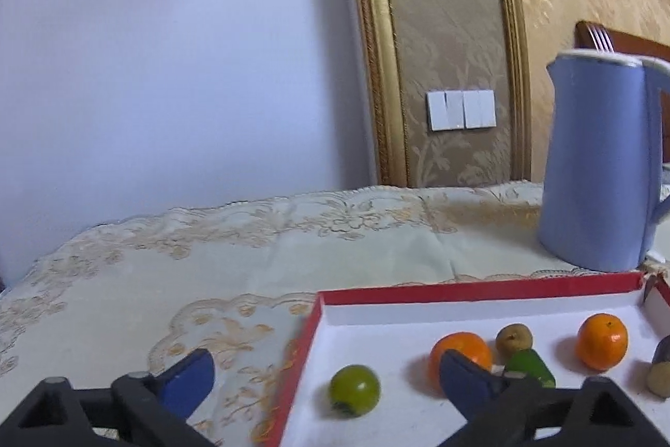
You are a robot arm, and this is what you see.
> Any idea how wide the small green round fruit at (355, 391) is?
around 3.5 centimeters
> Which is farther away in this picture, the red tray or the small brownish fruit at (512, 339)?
the red tray
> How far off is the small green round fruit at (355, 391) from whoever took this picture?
around 23.4 centimeters
